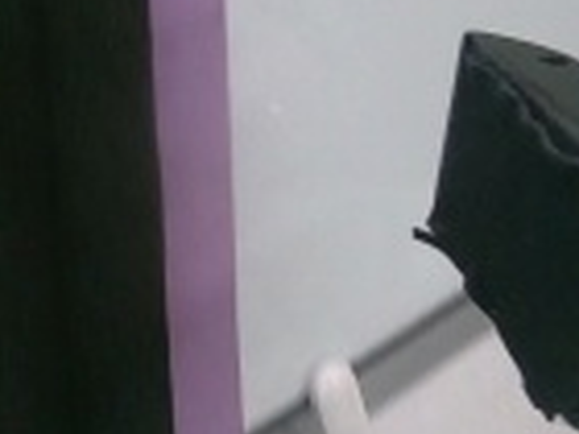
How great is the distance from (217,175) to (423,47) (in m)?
0.103

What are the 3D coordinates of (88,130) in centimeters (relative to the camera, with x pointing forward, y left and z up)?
(12.0, 2.8, 1.2)

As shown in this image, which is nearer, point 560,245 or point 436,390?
point 560,245

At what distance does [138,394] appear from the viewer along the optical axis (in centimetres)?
13.3

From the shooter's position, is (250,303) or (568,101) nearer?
(568,101)

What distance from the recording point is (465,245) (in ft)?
0.370

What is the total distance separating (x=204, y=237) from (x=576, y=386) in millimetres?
59

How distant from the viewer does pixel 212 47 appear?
129 mm

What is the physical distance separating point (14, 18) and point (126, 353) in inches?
1.99

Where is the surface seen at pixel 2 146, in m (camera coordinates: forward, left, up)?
(0.117, 0.039, 0.009)

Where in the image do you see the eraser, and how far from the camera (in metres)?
(97,183), 0.123 metres

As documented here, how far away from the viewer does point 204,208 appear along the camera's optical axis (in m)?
0.133

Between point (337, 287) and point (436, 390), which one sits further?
point (436, 390)

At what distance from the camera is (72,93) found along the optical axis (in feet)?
0.388

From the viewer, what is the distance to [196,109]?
12.9cm

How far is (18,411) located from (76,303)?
0.091 feet

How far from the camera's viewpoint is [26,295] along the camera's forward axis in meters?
0.123

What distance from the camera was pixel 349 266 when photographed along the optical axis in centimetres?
21.8
